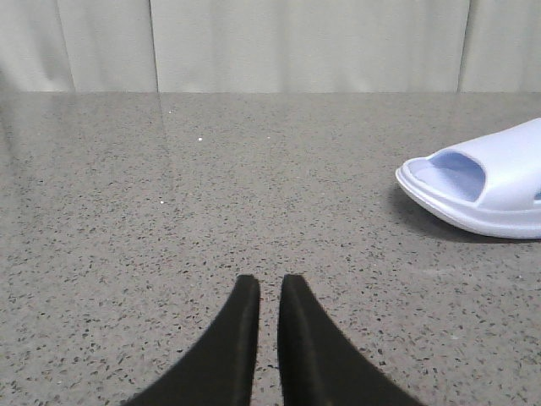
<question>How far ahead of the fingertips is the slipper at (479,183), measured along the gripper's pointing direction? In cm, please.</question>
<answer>16.8 centimetres.</answer>
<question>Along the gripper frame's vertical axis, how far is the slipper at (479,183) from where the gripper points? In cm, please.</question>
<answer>Down by 2.7 centimetres.</answer>
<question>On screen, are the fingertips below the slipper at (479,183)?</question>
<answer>Yes.</answer>
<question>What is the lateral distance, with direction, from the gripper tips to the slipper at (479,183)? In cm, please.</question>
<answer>Right by 14.4 centimetres.</answer>
